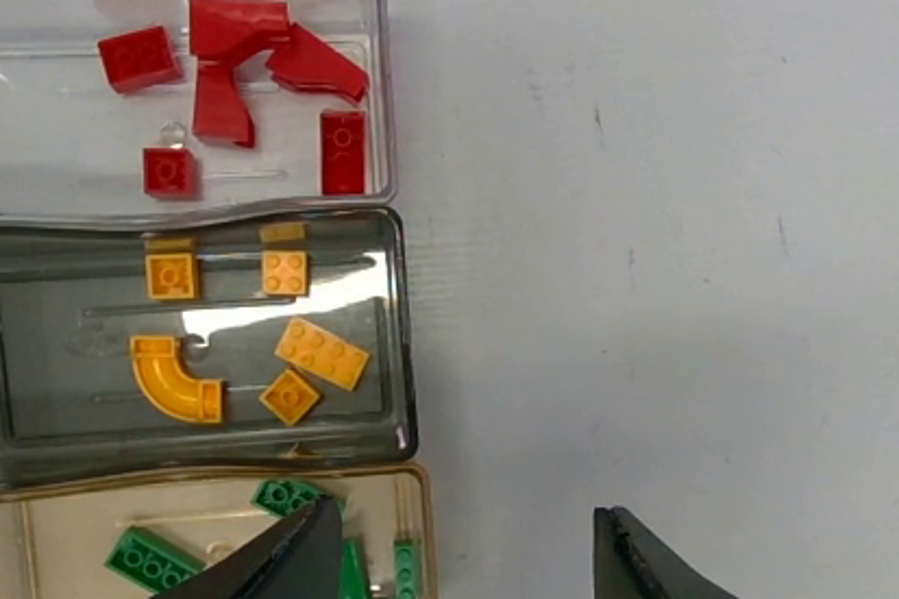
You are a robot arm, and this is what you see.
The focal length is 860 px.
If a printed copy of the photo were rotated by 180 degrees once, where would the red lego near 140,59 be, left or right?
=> right
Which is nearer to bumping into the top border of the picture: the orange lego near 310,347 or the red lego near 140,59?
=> the red lego
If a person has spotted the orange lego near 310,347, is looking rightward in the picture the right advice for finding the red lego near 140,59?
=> no
